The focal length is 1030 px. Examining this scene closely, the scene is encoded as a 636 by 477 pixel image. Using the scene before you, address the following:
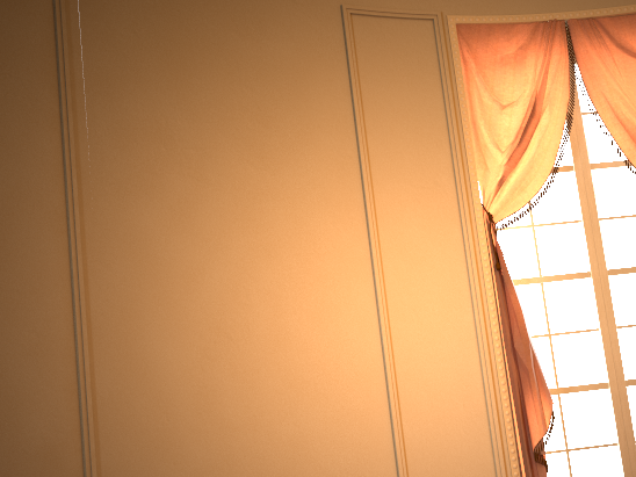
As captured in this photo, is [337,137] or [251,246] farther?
[337,137]

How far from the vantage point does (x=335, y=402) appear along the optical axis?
4.86 metres

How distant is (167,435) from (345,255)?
1314mm

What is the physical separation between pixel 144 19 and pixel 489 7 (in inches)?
77.5

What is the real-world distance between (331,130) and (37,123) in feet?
5.05

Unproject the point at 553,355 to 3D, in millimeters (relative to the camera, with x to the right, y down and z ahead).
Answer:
(1271, 632, 5463)

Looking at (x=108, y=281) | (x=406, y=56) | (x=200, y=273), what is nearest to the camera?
(x=108, y=281)

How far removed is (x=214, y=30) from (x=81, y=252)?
1.42 metres

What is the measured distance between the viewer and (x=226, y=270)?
4777 mm

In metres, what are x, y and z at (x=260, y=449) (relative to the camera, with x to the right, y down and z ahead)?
(-0.26, 0.95, 4.60)

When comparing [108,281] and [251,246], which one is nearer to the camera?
[108,281]

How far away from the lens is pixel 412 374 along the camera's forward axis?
5.06 meters

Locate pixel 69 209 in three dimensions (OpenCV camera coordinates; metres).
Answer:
(-1.00, -0.11, 4.31)

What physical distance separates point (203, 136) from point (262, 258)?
627 mm

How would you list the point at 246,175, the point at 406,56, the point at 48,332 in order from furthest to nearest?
1. the point at 406,56
2. the point at 246,175
3. the point at 48,332

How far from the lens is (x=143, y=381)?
434cm

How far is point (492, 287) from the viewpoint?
5304 mm

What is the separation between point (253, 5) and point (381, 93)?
782mm

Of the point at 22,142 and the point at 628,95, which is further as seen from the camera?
the point at 628,95

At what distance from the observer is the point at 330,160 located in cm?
525

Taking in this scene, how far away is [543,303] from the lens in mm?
5541

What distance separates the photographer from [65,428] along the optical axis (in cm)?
402

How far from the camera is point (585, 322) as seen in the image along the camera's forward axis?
551 centimetres
